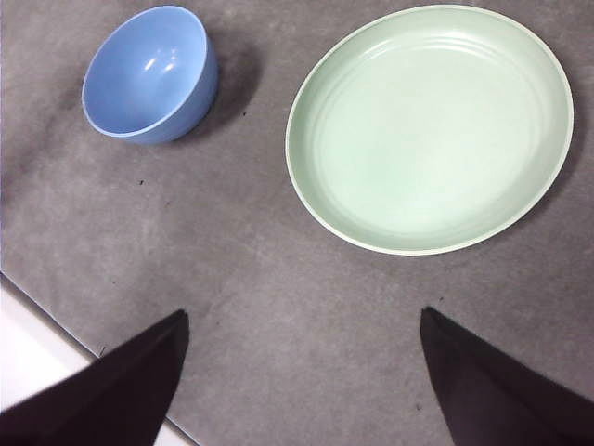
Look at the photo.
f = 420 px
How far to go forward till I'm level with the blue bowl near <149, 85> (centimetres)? 35 centimetres
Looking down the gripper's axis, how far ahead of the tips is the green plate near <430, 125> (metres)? 0.23 metres
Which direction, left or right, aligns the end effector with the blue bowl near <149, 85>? left
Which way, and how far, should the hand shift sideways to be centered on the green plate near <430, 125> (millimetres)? right by 97 millimetres
